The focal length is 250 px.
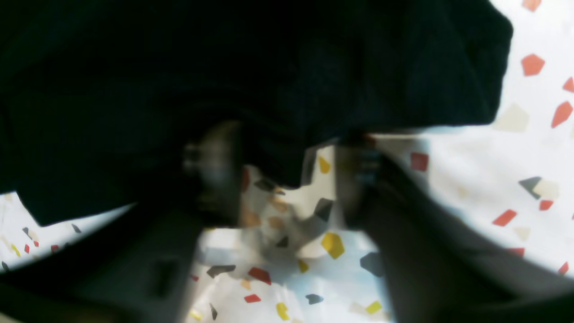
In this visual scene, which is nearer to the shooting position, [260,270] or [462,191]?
[462,191]

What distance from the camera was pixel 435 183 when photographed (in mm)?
108

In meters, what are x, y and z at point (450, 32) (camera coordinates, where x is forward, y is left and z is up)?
(0.084, -0.056, 0.044)

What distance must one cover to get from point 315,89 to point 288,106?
1.3cm

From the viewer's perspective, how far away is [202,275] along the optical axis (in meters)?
0.148

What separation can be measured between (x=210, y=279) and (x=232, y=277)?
15mm

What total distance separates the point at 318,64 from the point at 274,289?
120mm

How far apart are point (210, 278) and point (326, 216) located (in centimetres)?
8.2

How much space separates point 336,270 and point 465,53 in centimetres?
11.0

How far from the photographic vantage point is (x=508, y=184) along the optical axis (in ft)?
0.335

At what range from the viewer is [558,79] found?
90 mm

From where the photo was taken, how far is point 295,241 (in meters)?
0.129

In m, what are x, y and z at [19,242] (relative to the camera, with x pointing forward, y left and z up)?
(0.178, 0.198, -0.060)

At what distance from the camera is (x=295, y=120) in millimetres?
101

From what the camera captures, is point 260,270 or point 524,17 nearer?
point 524,17

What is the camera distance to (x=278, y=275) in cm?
13.6

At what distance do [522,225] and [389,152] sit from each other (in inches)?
2.71

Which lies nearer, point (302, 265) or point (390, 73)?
point (390, 73)

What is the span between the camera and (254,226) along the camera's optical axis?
0.432 feet

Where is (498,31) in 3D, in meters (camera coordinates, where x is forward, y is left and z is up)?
(0.089, -0.077, 0.048)

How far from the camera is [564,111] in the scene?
92 millimetres
